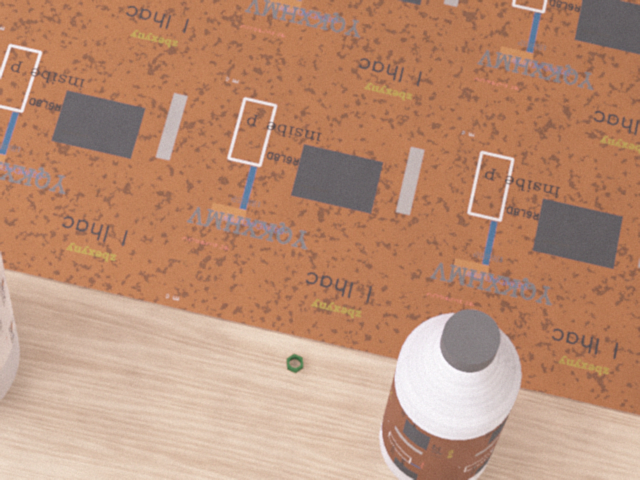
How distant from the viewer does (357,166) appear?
2.10 metres

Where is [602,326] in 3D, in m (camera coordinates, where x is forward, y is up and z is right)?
(2.041, -0.085, 0.277)

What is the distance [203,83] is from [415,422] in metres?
1.06

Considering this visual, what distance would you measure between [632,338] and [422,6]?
418mm

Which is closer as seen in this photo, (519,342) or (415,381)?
(415,381)

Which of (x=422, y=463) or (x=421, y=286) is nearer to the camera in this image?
(x=422, y=463)

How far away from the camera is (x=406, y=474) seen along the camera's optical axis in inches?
46.75

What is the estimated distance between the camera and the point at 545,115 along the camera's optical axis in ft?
6.99

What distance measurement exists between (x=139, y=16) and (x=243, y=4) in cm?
10.9

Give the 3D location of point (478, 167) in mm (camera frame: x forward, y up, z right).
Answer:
(2103, 73, 160)

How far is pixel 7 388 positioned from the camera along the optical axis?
1.21 metres

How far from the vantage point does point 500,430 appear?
3.733 ft

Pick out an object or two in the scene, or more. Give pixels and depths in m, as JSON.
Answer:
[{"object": "bottle", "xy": [449, 398], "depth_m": 1.084}]

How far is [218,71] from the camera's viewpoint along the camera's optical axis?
213.0 centimetres

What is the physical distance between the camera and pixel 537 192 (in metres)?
2.10

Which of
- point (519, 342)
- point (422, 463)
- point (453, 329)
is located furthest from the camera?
point (519, 342)

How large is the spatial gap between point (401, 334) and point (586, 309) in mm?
186

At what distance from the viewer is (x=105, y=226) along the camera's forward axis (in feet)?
6.74
